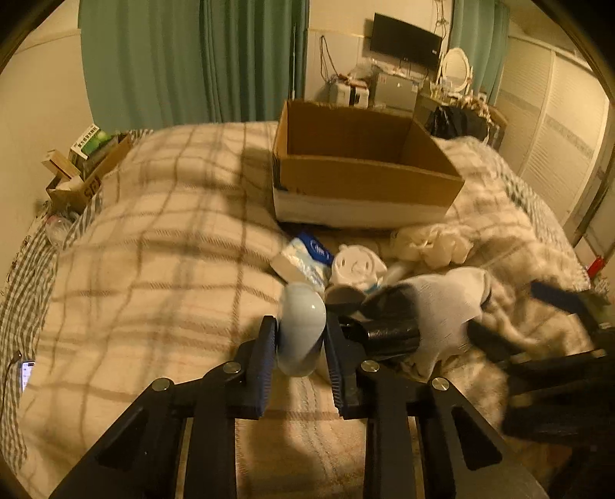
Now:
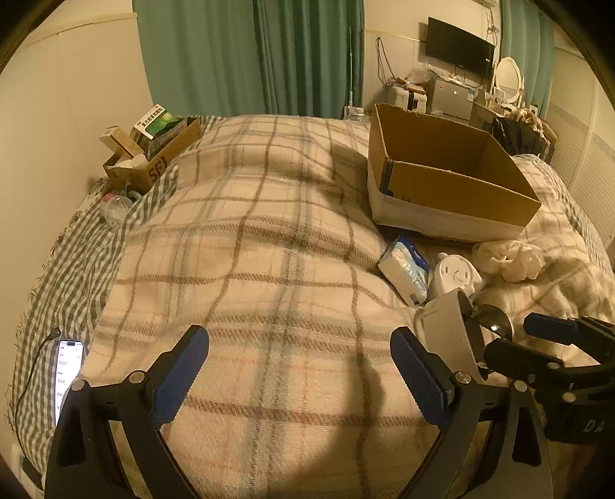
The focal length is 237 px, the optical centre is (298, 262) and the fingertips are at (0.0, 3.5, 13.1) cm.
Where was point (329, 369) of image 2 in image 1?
[202, 365]
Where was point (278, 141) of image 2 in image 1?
[188, 152]
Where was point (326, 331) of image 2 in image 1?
[202, 330]
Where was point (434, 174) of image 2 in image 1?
[332, 163]
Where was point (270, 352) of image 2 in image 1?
[154, 350]
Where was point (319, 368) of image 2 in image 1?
[192, 364]
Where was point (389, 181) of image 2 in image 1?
[279, 177]
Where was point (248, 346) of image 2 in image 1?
[137, 345]
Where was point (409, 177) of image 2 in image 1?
[302, 170]
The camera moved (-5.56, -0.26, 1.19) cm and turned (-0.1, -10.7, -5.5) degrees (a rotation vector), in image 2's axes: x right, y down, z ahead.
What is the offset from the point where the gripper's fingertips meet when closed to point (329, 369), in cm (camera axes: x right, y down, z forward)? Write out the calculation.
In image 1: (202, 365)
Lens distortion: too large to triangulate
Estimated depth ≈ 11.6 cm
Right of the camera ≈ 1.6 cm
Down from the camera ≈ 5.7 cm
Offset = (right, down, depth) − fingertips = (1.6, 5.7, 11.6) − (0.0, 3.5, 13.1) = (1.6, 2.2, -1.5) cm
Would closing now pinch that exact spot? maybe
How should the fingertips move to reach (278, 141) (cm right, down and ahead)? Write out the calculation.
In image 1: (188, 152)
Lens distortion: too large to triangulate
Estimated depth ≈ 28.4 cm
Right of the camera ≈ -2.7 cm
Down from the camera ≈ -16.1 cm
Offset = (right, down, depth) − fingertips = (-2.7, -16.1, 28.4) − (0.0, 3.5, 13.1) = (-2.7, -19.6, 15.3) cm
Would closing now pinch that exact spot? no
